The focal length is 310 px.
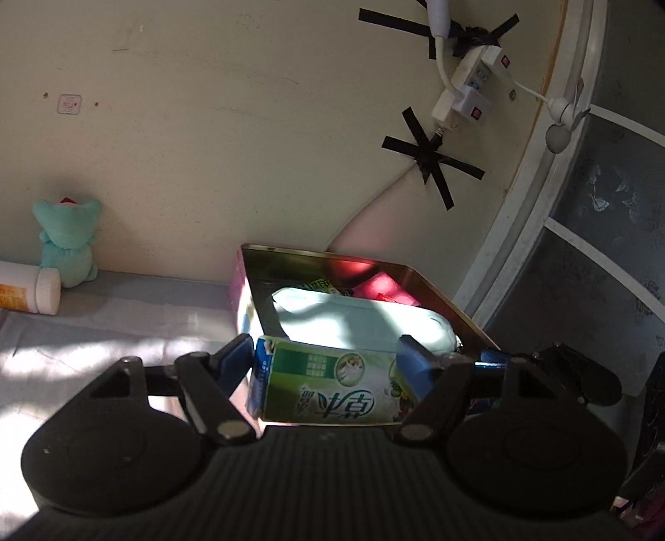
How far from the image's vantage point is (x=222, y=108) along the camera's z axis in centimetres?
30.0

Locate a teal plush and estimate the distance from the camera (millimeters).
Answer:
(69, 241), 251 millimeters

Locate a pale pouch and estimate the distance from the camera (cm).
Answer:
[358,316], 35.0 cm

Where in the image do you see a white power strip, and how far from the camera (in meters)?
(466, 91), 0.326 meters

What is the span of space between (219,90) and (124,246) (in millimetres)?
223

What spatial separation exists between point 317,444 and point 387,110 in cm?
41.4

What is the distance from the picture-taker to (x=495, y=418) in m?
0.059

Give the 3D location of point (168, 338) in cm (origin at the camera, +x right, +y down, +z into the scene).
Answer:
(-16.2, 7.0, 28.6)

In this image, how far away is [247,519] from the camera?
37 millimetres

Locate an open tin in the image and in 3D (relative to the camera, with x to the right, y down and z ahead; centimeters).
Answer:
(441, 299), at (18.1, 4.5, 46.1)

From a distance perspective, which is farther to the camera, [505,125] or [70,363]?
[505,125]

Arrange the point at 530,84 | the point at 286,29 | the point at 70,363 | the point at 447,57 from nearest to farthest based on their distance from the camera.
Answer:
the point at 70,363 < the point at 286,29 < the point at 447,57 < the point at 530,84

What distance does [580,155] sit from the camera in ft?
1.440

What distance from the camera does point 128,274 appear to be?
0.350m

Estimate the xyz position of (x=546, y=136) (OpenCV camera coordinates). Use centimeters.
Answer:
(31.1, -18.9, 32.4)

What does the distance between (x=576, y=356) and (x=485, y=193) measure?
1.408 feet

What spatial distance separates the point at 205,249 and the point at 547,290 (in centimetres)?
62.7

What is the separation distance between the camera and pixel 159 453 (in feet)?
0.161

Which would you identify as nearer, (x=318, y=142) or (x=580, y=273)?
(x=318, y=142)

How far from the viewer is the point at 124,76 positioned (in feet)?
0.759

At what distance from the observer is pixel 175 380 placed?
83mm
